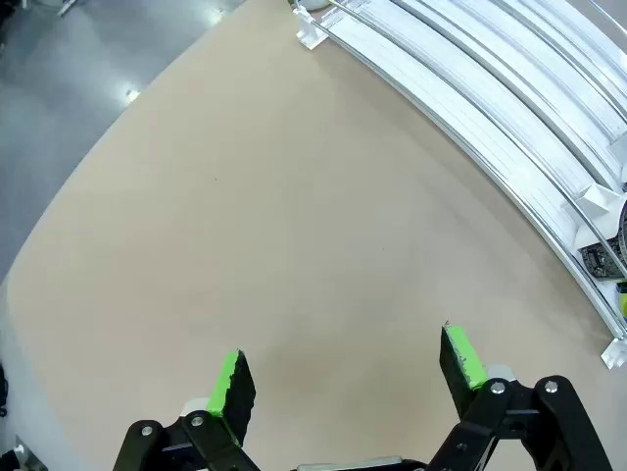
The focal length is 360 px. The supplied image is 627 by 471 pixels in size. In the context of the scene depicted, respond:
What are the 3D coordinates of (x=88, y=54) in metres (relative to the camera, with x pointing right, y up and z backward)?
(-1.277, 1.058, -1.536)

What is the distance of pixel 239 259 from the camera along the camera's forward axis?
266mm

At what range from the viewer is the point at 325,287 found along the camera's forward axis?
0.821 ft

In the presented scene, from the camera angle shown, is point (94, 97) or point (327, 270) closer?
point (327, 270)

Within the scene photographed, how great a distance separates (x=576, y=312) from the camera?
20.9 cm

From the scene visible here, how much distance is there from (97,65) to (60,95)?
313 mm

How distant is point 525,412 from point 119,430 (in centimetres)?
34.5

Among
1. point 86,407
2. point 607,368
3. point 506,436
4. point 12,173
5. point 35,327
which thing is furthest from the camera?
point 12,173

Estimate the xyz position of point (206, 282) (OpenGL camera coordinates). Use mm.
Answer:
(-84, -33, -270)

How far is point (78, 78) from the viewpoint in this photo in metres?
1.520

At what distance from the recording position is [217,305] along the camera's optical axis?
26.6cm

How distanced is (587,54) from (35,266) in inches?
24.00

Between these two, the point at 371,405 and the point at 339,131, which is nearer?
the point at 371,405

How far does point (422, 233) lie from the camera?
0.240 meters

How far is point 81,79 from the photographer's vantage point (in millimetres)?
1511

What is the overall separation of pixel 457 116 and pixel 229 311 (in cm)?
22.6

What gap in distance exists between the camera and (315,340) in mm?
248

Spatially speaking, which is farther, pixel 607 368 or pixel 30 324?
pixel 30 324

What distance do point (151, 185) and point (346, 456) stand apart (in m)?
0.276

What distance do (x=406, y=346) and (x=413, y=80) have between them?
19.8cm

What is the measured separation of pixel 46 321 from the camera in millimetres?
308

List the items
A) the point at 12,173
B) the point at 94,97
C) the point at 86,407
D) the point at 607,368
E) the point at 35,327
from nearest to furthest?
the point at 607,368 < the point at 86,407 < the point at 35,327 < the point at 94,97 < the point at 12,173

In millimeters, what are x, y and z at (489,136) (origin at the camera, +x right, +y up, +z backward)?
(130, 76, -232)
